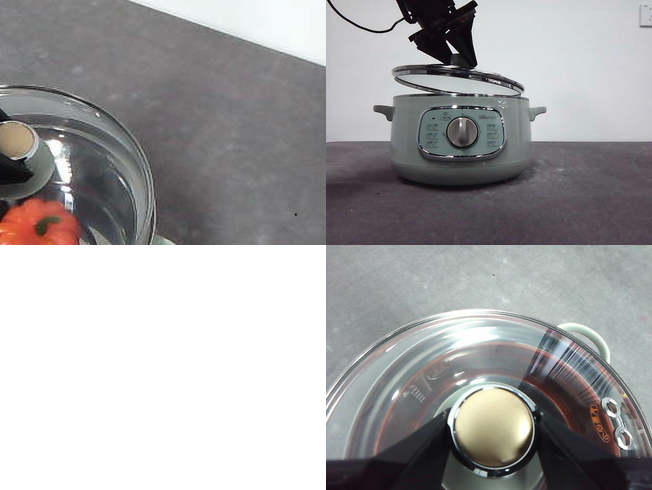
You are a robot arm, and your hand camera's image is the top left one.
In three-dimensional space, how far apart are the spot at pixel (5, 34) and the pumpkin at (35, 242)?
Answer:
Roughly 18.5 inches in a straight line.
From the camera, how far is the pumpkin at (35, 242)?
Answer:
I'd estimate 17.7 inches.
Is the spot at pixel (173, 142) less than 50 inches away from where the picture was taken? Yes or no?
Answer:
Yes
